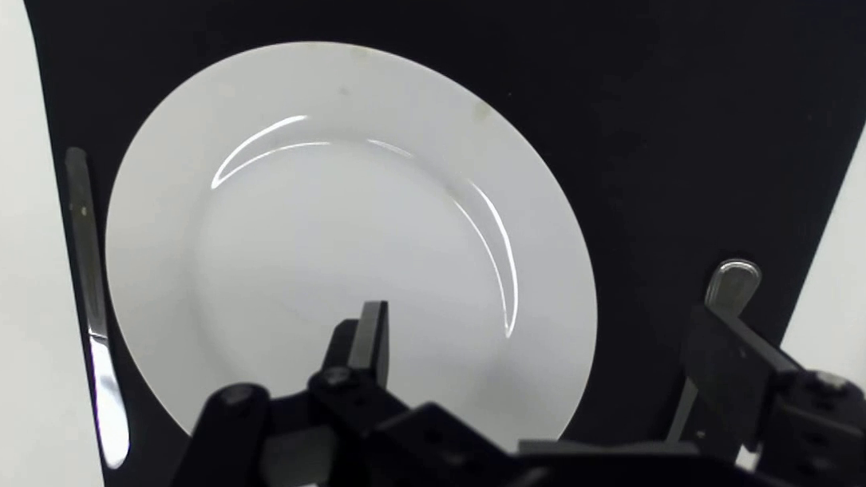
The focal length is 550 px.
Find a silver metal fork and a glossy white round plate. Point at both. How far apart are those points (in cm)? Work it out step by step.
Silver metal fork: pixel (733, 287), depth ≈ 23.9 cm
Glossy white round plate: pixel (308, 247), depth ≈ 27.2 cm
Difference across the image ≈ 19.4 cm
Depth difference = 27.2 − 23.9 = 3.3 cm
Distance = √(difference across the image² + depth difference²) = √(19.4² + 3.3²) = 19.7 cm
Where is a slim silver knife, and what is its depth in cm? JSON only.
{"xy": [94, 311], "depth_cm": 32.6}
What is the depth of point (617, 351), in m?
0.261
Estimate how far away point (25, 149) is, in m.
0.299
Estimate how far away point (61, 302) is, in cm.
33.2
